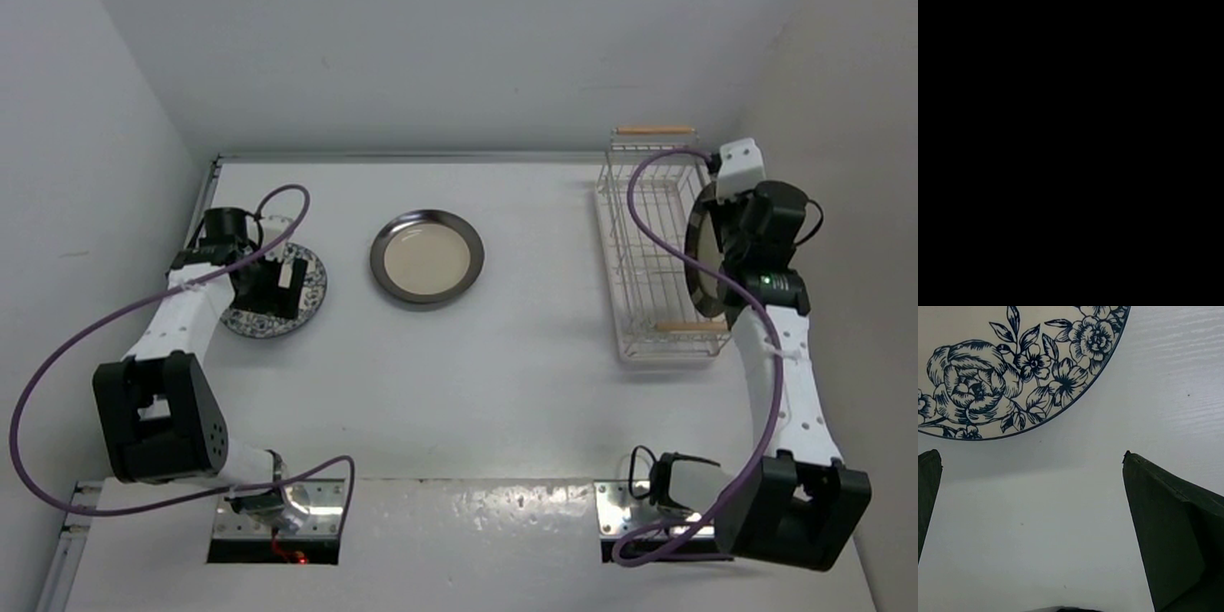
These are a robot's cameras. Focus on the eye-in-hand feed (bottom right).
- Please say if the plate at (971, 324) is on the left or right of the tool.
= left
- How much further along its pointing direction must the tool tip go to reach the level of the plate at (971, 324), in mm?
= 106
